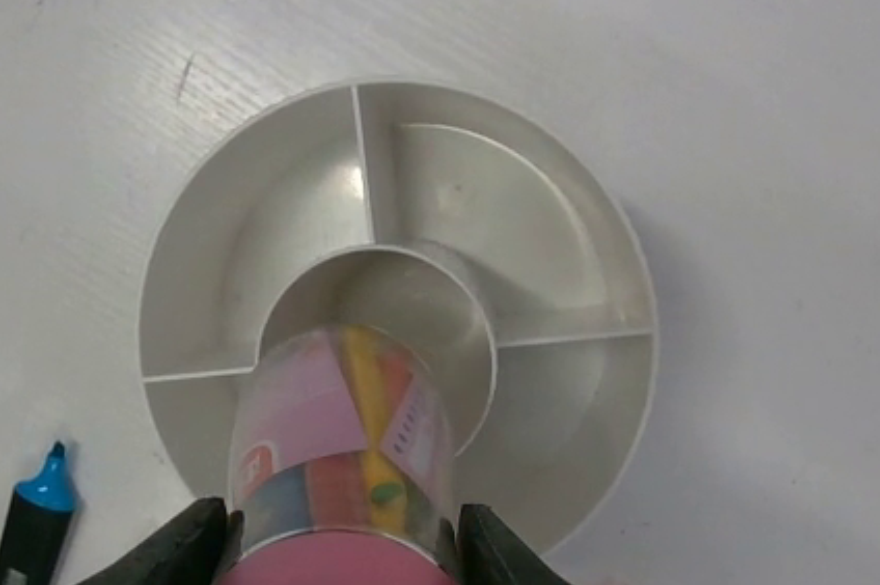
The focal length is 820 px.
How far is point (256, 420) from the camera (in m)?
0.16
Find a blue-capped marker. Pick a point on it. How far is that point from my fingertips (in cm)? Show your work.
Where the fingertips would meet: at (341, 522), depth ≈ 14.9 cm
Blue-capped marker: at (44, 505), depth ≈ 34.4 cm
Forward = object depth - fingertip depth = 34.4 - 14.9 = 19.5 cm
Right of the fingertips ≈ -13.3 cm
Down from the fingertips ≈ 1.8 cm
Total distance = √(forward² + right² + down²) = √(19.5² + (-13.3)² + 1.8²) = 23.7 cm
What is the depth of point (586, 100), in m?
0.29
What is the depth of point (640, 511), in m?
0.32
